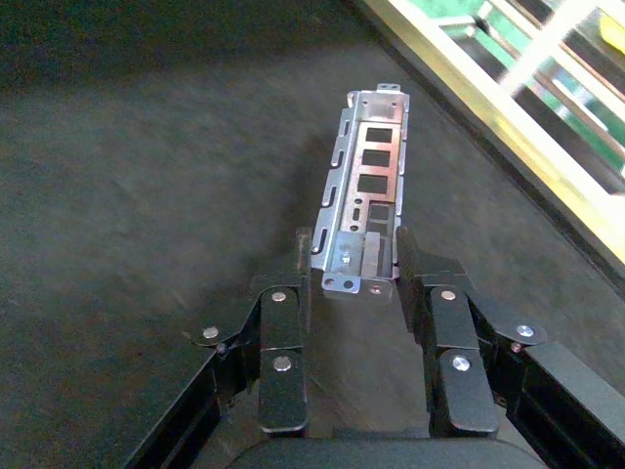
depth to the spot at (274, 373) - 9.3 cm.
farther from viewpoint the spot at (64, 270) vs the spot at (468, 325) - The spot at (64, 270).
camera proximity the spot at (599, 440) vs the spot at (364, 325) - The spot at (599, 440).
depth of the spot at (45, 408) - 15.3 cm.
the spot at (518, 374) depth value - 10.1 cm.
